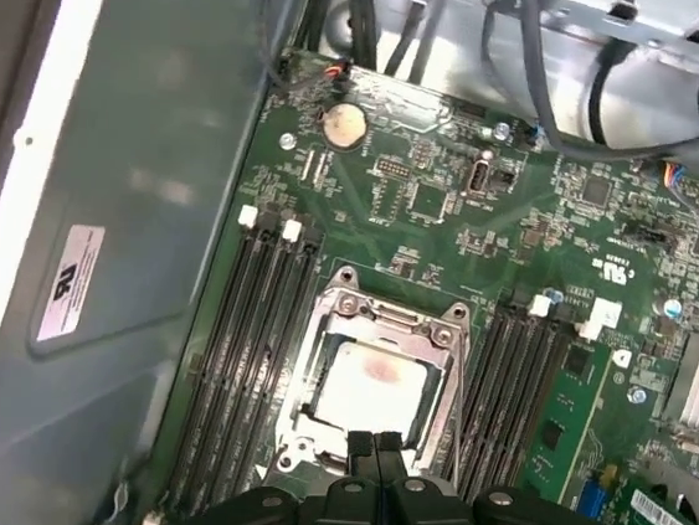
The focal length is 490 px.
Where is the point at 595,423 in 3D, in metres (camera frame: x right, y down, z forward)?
(0.117, 0.077, 0.233)

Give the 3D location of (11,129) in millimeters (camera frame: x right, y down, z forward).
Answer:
(-59, -23, 85)

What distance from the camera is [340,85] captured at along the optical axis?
9.12 inches

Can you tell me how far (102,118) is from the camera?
111mm

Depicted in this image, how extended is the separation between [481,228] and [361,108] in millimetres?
79

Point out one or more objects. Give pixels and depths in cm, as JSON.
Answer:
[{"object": "cover", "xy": [392, 320], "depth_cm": 22.8}, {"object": "socket", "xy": [313, 408], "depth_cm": 23.1}, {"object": "chip", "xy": [374, 384], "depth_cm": 22.6}]

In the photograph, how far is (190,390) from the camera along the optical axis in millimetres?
234

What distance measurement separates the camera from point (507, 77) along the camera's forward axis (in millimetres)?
246

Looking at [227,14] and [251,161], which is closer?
[227,14]

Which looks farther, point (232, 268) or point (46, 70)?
point (232, 268)

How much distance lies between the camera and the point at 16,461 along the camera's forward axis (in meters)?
0.125

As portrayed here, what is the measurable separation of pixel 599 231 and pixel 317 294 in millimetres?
136

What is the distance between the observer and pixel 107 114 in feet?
0.369

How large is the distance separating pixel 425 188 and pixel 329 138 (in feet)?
0.165

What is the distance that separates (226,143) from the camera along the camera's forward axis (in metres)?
0.207

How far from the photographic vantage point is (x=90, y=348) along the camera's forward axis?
14.6 centimetres

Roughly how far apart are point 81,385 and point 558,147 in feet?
0.674
